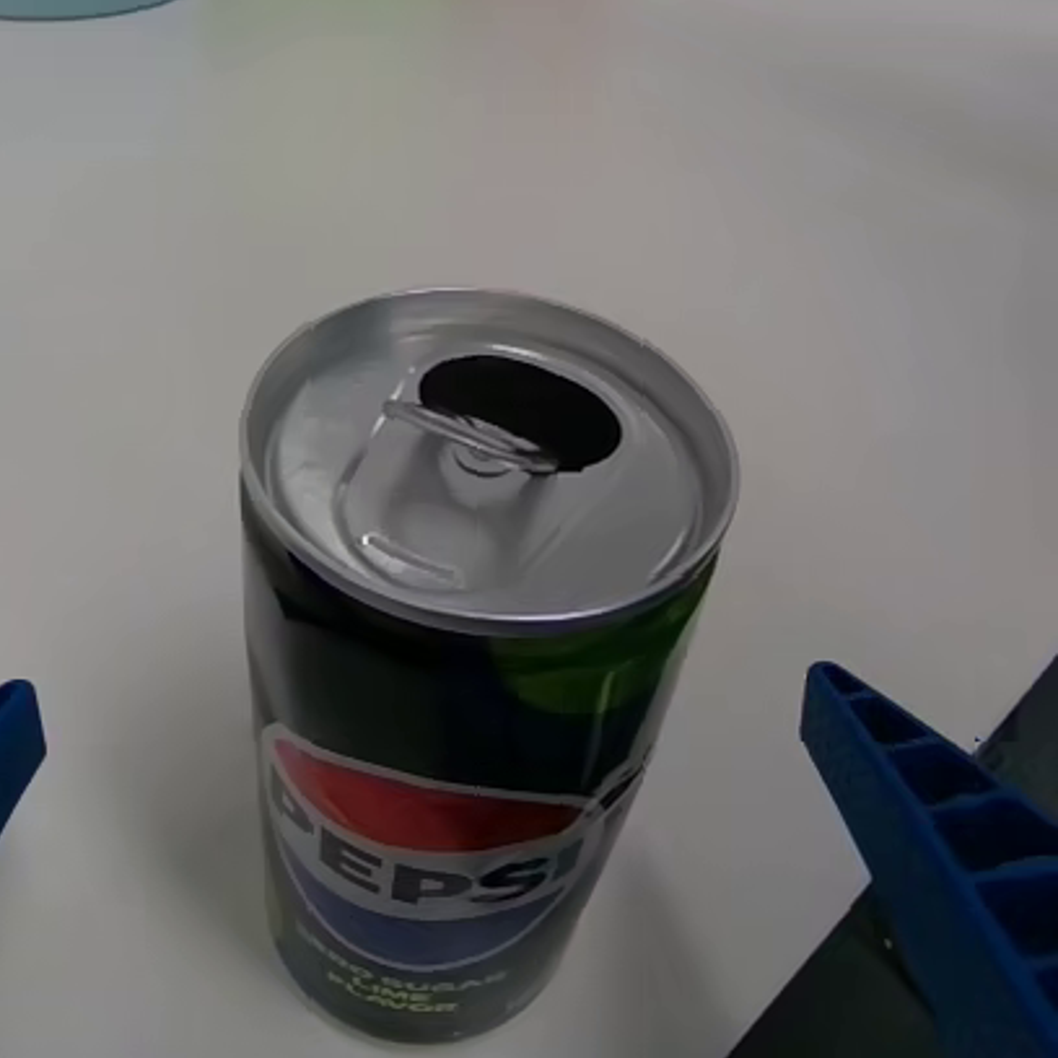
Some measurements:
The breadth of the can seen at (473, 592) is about 5 centimetres.
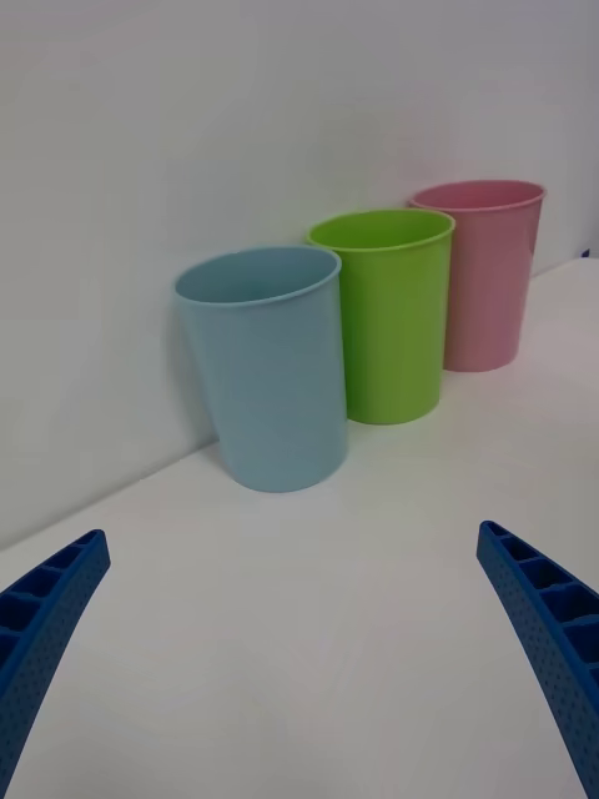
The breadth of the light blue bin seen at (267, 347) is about 15 centimetres.
